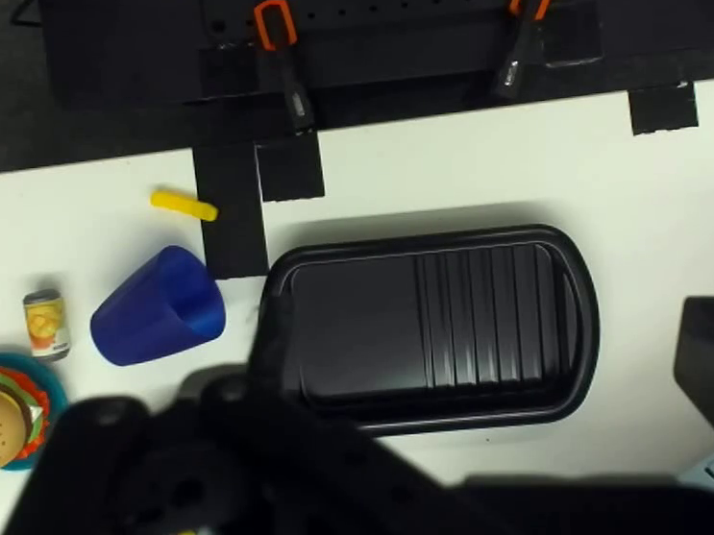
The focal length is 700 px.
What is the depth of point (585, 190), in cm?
54.0
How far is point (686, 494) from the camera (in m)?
0.09
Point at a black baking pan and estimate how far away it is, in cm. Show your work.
Pixel: (356, 323)
Endpoints: (416, 236), (433, 431)
Size in pixels = √((433 − 416)² + (431 − 236)²) = 196 px
Actual size ≈ 15.1 cm
Depth = focal length × actual size / size in pixels = 700 × 15.1 / 196 = 53.9 cm
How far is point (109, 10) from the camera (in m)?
0.59
